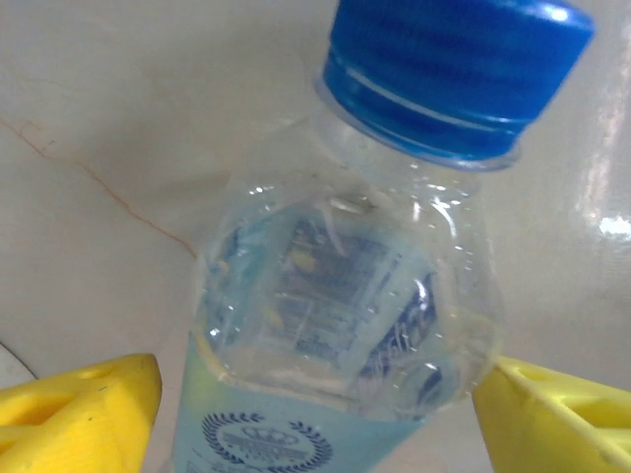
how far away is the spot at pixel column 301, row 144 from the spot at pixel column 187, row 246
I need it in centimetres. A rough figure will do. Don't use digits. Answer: Five centimetres.
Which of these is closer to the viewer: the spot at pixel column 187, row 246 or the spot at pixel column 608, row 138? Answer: The spot at pixel column 608, row 138.
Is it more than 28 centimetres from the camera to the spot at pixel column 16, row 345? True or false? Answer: False.
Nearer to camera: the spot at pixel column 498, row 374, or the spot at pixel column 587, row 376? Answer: The spot at pixel column 498, row 374.
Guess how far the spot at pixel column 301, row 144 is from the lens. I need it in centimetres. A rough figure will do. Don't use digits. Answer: Ten centimetres.
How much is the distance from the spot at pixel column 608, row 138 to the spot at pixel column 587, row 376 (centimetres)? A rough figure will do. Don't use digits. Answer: Eleven centimetres.
